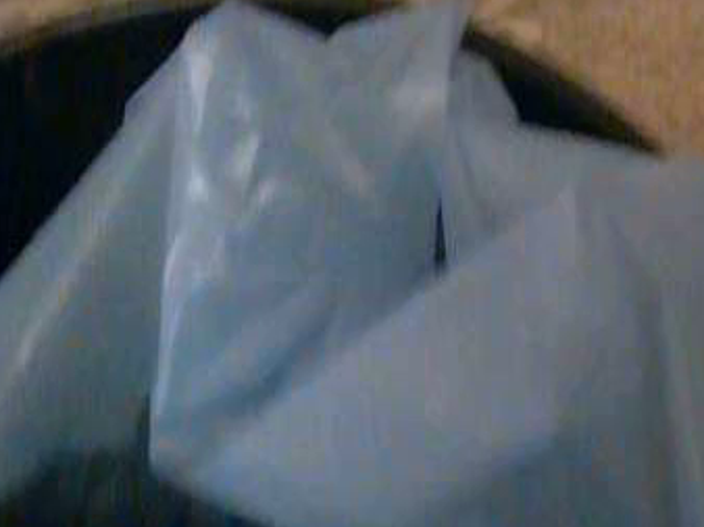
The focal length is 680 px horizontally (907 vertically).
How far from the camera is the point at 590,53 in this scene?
1.667ft

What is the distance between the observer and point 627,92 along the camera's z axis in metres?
0.489

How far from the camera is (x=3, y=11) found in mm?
576

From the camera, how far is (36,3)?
0.576m

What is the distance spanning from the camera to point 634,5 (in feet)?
1.726

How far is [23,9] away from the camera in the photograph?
0.574 meters
